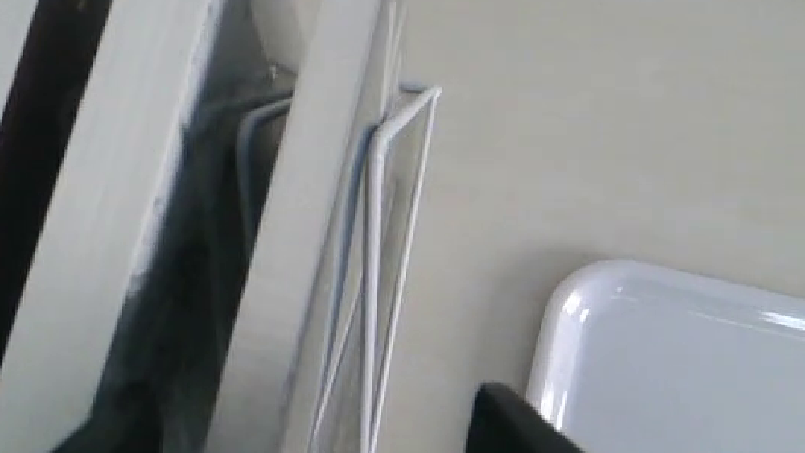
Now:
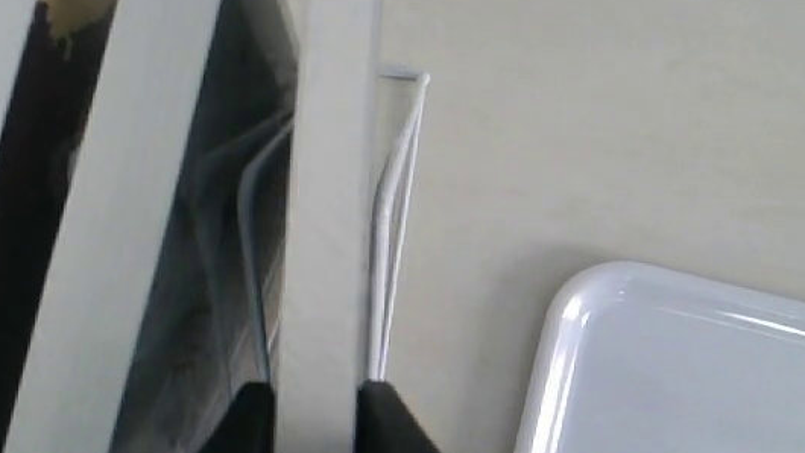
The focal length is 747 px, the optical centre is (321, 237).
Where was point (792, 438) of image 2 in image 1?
[791, 434]
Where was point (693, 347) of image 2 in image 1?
[690, 343]
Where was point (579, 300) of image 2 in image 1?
[577, 297]
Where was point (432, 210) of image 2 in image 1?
[433, 211]
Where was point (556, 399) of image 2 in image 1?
[556, 394]
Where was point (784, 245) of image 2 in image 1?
[778, 244]
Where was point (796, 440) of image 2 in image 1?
[796, 435]
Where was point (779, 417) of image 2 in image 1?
[778, 412]
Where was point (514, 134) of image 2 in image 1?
[512, 139]
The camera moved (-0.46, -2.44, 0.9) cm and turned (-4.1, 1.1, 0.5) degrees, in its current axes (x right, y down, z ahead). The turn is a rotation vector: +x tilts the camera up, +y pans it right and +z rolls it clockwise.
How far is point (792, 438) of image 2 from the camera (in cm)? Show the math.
In image 1: (791, 434)
Lens distortion: small
Without the rotation = (791, 434) rotated by (4.1, -1.1, -0.5) degrees = (765, 372)
Shift in y = 372 − 438 = -66 px
Pixels from centre = 372 − 237 = 135 px
Depth = (focal length × move down − pixels from centre × move ahead) / shift = (747 × (-2.44) − 135 × 0.9) / (-66) = (-1822.68 − 121.5) / (-66) = -1944.18 / (-66) = 29.5 cm
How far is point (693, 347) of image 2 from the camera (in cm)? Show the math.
In image 1: (690, 343)
Lens distortion: small
Without the rotation = (690, 343) rotated by (4.1, -1.1, -0.5) degrees = (670, 285)
Shift in y = 285 − 347 = -62 px
Pixels from centre = 285 − 237 = 48 px
Depth = (focal length × move down − pixels from centre × move ahead) / shift = (747 × (-2.44) − 48 × 0.9) / (-62) = (-1822.68 − 43.2) / (-62) = -1865.88 / (-62) = 30.1 cm
